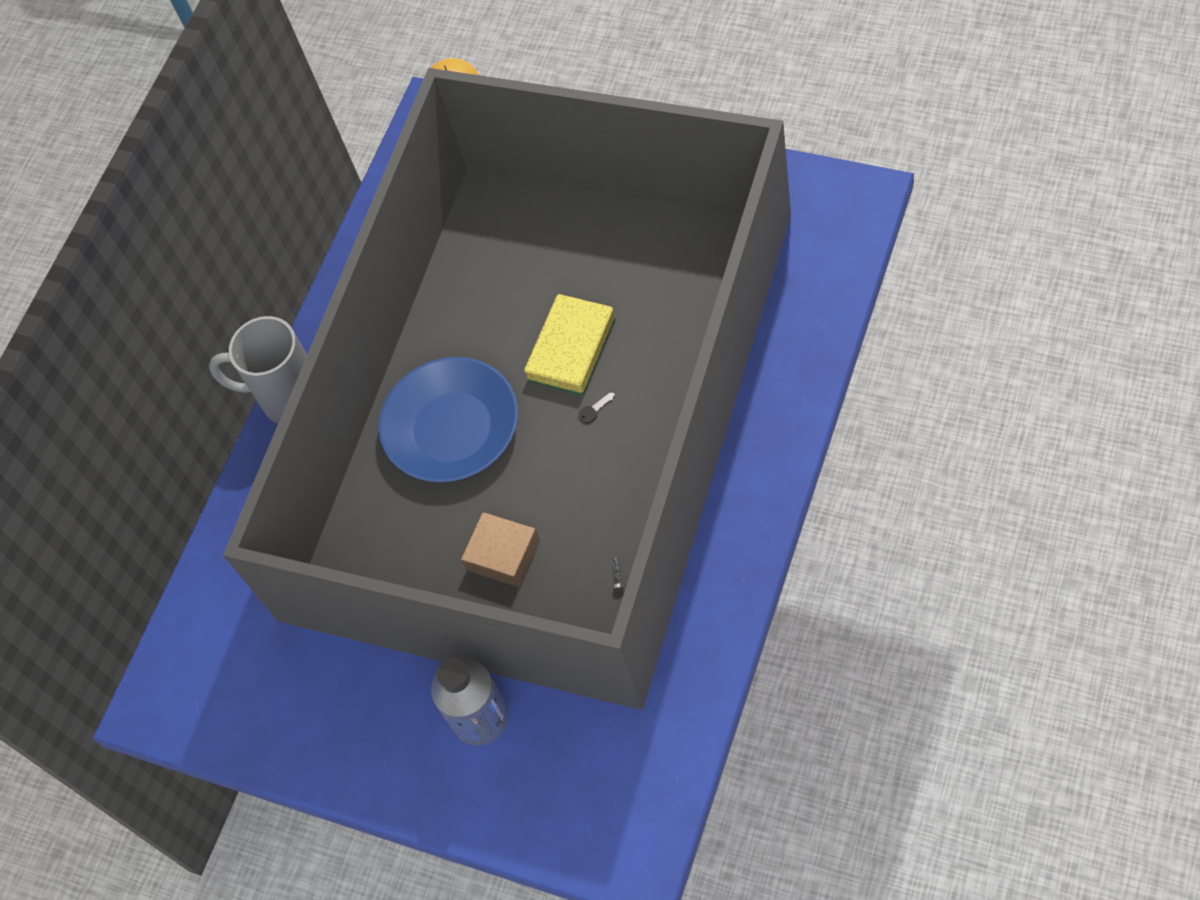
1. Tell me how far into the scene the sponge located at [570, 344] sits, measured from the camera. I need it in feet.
6.2
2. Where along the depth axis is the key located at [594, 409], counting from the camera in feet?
6.1
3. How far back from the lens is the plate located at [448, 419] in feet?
6.2
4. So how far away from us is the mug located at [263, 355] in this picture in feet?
6.3
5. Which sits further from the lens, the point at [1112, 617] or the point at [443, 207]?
point at [1112, 617]
